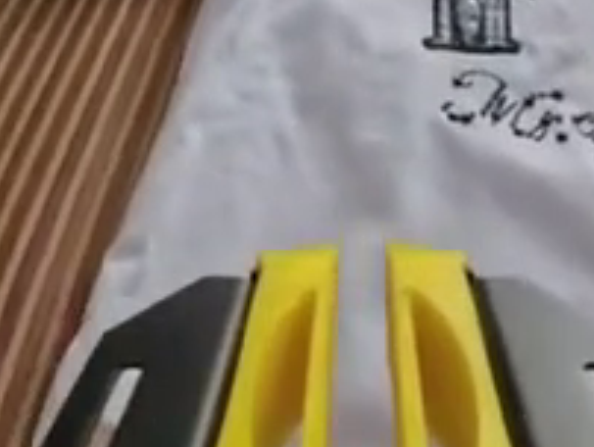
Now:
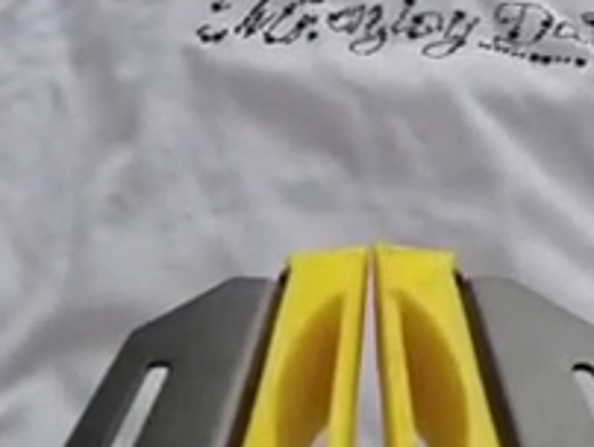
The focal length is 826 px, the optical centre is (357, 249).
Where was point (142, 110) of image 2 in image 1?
[396, 186]
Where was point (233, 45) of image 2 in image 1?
[482, 131]
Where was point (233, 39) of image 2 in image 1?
[481, 124]
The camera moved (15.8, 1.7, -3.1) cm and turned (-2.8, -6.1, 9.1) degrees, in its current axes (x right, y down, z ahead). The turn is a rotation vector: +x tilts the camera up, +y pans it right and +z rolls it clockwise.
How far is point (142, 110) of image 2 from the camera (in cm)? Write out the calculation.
Match in image 1: (396, 186)
Lens distortion: small
With the camera's turn undone = (396, 186) rotated by (2.8, 6.1, -9.1) degrees = (471, 132)
Shift in x = 471 - 142 = 329 px
Pixels from centre = 471 - 357 = 114 px
Depth = (focal length * move right - pixels from centre * move ahead) / shift = (826 * 15.8 - 114 * (-3.1)) / 329 = (13050.8 - (-353.4)) / 329 = 13404.2 / 329 = 40.7 cm
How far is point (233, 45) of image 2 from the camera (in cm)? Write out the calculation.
Match in image 1: (482, 131)
Lens distortion: small
With the camera's turn undone = (482, 131) rotated by (2.8, 6.1, -9.1) degrees = (551, 61)
Shift in x = 551 - 233 = 318 px
Pixels from centre = 551 - 357 = 194 px
Depth = (focal length * move right - pixels from centre * move ahead) / shift = (826 * 15.8 - 194 * (-3.1)) / 318 = (13050.8 - (-601.4)) / 318 = 13652.2 / 318 = 42.9 cm
